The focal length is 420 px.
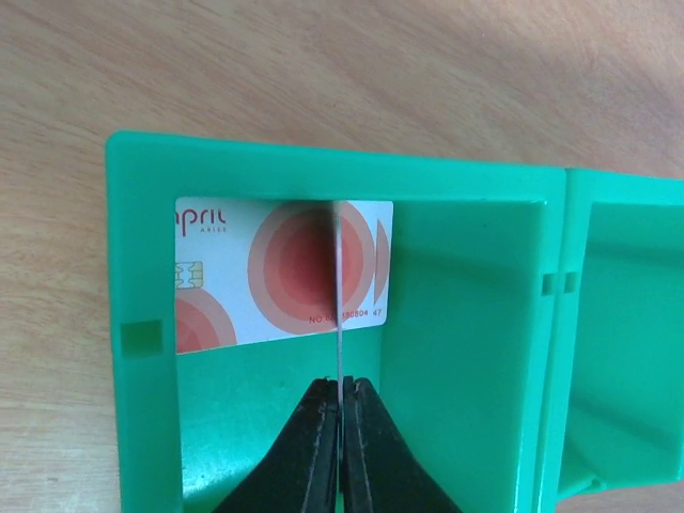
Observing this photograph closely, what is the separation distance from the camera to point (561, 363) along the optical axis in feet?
0.443

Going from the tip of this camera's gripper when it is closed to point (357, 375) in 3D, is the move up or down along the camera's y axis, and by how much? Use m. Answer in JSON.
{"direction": "down", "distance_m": 0.022}

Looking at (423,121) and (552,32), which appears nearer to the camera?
(423,121)

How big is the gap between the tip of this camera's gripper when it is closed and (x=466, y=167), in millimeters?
65

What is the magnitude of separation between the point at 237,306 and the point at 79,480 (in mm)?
80

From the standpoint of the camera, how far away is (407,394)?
0.591 feet

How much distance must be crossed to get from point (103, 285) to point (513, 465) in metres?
0.147

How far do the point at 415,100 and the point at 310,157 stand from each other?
122mm

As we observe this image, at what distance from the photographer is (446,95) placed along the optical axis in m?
0.196

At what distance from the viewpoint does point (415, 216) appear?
17.1cm

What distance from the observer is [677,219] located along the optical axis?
19.2cm

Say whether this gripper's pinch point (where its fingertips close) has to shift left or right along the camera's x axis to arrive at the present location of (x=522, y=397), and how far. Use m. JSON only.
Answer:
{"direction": "right", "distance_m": 0.057}

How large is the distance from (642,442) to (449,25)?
22.8 centimetres

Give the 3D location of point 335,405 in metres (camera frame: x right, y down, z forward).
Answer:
(-0.001, 0.031, 0.084)

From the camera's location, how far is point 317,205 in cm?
16.2

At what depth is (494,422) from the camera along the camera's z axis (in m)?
0.140

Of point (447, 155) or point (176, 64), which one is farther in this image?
point (447, 155)

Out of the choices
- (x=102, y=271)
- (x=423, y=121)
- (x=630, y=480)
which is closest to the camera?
(x=102, y=271)

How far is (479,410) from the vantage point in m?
0.146

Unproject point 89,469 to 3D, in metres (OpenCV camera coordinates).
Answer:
(-0.086, 0.075, 0.143)

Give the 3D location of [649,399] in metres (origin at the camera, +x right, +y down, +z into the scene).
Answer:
(0.156, 0.073, 0.207)

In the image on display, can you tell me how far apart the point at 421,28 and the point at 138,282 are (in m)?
0.169

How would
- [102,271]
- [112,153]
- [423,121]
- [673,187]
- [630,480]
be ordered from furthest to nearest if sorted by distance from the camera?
1. [630,480]
2. [423,121]
3. [673,187]
4. [102,271]
5. [112,153]

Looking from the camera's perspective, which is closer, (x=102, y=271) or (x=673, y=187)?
(x=102, y=271)

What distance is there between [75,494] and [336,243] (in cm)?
12.7

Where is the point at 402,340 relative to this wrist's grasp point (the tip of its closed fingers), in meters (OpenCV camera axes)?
(0.027, 0.004, 0.086)

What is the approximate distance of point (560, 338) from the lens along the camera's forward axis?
0.133 m
